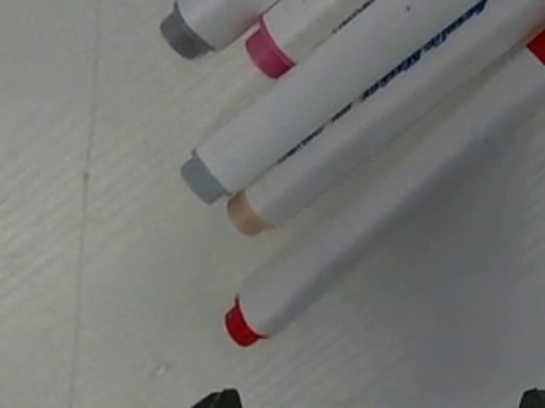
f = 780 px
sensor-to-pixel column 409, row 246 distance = 18.0 centimeters
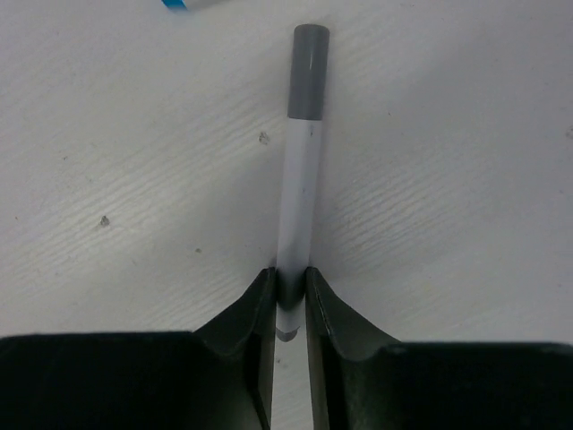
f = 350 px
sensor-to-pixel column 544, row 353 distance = 3.5 centimeters
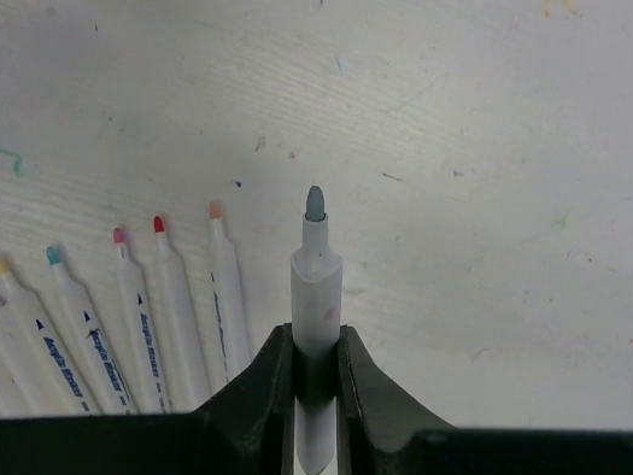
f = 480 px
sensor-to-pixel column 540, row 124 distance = 23.0 centimeters
